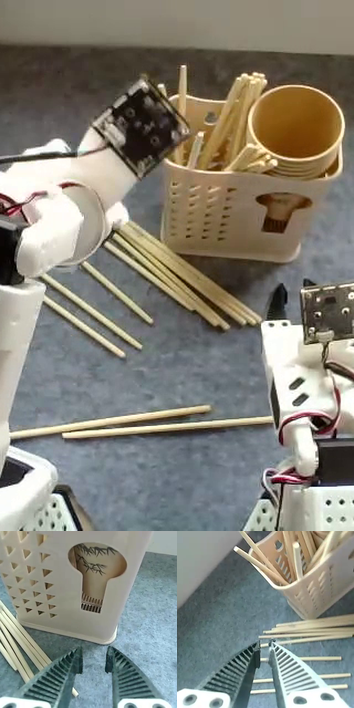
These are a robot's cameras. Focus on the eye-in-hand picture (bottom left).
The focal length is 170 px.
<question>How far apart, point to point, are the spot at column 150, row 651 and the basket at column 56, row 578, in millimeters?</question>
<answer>Around 154mm.</answer>
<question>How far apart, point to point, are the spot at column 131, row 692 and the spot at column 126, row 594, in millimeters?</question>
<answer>Around 101mm.</answer>
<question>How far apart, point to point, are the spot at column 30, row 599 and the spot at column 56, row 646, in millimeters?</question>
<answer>Around 67mm.</answer>
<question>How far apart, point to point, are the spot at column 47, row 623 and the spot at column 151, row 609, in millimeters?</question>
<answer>Around 170mm.</answer>
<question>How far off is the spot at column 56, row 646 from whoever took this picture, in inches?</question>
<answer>Around 8.5in.</answer>
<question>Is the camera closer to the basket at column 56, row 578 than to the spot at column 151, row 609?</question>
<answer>Yes.</answer>
